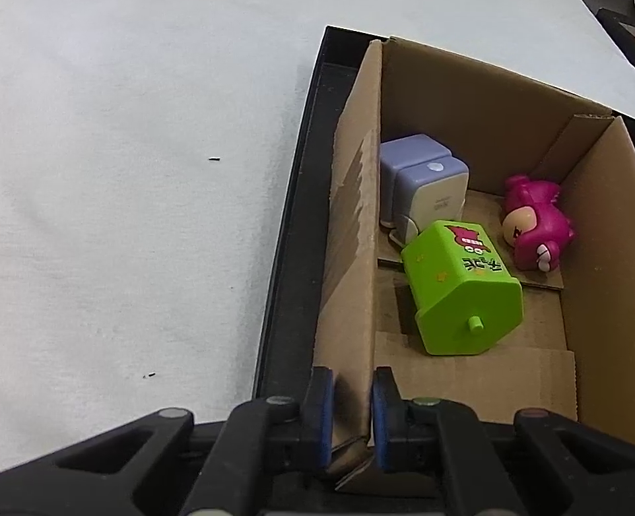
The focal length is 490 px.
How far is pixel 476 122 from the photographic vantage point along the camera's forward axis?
0.260m

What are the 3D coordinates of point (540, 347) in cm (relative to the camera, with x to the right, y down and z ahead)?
(12.6, 5.1, 25.6)

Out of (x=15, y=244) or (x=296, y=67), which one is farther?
(x=296, y=67)

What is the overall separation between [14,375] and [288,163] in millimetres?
206

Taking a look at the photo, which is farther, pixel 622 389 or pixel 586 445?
pixel 622 389

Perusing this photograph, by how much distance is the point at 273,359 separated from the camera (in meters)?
0.233

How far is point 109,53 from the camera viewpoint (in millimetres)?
350

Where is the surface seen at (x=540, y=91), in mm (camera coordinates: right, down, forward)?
(119, -91, 236)

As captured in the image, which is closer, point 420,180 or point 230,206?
point 420,180

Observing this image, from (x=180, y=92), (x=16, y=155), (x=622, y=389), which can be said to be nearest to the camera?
(x=622, y=389)

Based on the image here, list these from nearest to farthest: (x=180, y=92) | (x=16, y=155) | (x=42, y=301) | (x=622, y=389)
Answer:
1. (x=622, y=389)
2. (x=42, y=301)
3. (x=16, y=155)
4. (x=180, y=92)

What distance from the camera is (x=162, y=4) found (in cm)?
39.9

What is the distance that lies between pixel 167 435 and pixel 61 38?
0.401m

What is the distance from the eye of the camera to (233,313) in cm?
25.0

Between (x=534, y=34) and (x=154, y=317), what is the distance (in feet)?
1.679

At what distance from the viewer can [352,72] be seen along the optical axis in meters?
0.372

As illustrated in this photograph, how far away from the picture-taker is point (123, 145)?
0.978 feet

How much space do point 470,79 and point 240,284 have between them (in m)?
0.163

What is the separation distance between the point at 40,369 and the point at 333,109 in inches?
10.02

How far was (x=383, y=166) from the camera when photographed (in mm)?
253

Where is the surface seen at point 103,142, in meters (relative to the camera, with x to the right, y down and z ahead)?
(-0.142, -0.075, 0.296)

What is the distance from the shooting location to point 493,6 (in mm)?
515

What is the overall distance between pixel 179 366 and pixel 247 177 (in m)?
0.126
